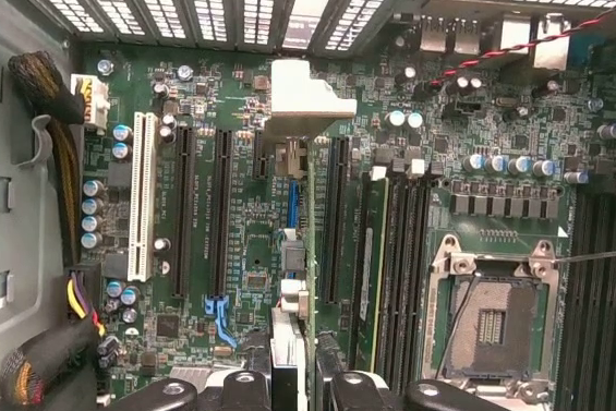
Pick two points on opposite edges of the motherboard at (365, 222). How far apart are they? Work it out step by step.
Actual span ≈ 27.0 cm
Edge pixels: (84, 221), (572, 224)
Span in the image = √((572 − 84)² + (224 − 221)²) = 488 px
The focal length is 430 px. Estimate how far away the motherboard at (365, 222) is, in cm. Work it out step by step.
Distance = focal length × actual span / span in the image = 430 × 27.0 / 488 = 23.8 cm
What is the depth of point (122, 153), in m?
0.220
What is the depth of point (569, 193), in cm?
24.2
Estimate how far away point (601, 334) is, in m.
0.246
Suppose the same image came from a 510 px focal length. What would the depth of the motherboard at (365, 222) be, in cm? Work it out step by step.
Distance = focal length × actual span / span in the image = 510 × 27.0 / 488 = 28.2 cm
